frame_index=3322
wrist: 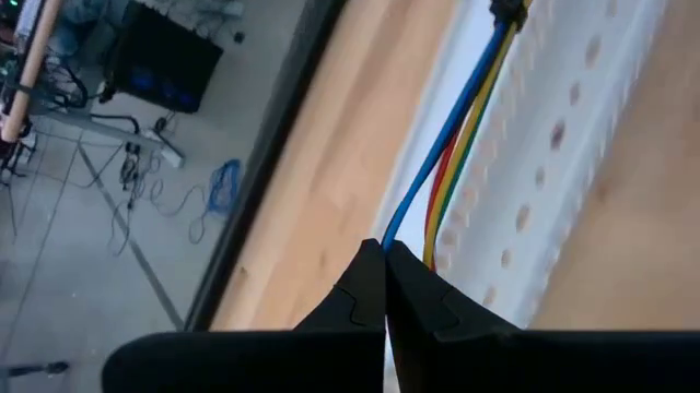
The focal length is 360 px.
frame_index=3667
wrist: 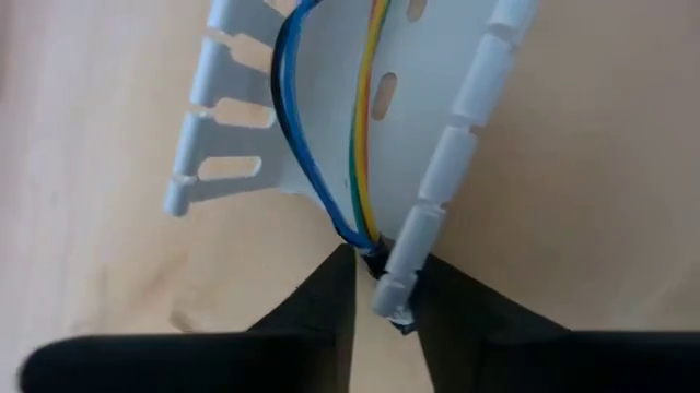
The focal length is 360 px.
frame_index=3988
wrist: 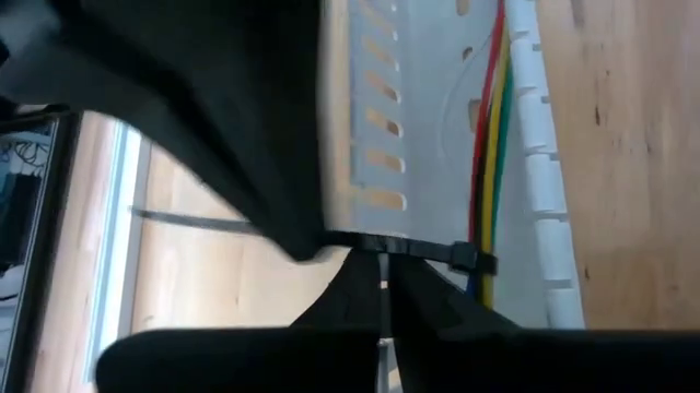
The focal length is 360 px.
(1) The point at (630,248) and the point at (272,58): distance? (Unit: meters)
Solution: approximately 0.09 meters
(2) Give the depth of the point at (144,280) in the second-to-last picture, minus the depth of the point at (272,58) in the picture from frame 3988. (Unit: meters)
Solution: 0.05 meters
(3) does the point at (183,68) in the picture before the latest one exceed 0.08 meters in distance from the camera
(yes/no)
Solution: yes
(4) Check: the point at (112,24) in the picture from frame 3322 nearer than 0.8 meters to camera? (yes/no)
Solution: no
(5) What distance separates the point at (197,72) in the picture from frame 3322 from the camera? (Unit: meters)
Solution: approximately 2.18 meters
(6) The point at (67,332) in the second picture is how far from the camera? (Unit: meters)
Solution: approximately 0.15 meters
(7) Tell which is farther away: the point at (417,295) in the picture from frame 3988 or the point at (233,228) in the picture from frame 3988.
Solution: the point at (233,228) in the picture from frame 3988
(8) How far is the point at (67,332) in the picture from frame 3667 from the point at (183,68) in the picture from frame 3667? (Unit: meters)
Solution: approximately 0.12 meters
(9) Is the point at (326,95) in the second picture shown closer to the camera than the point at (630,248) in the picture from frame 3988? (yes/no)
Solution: no
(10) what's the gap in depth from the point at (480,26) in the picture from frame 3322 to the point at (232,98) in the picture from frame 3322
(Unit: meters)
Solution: approximately 1.77 meters
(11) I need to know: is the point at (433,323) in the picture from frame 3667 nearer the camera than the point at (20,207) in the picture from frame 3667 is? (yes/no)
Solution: yes
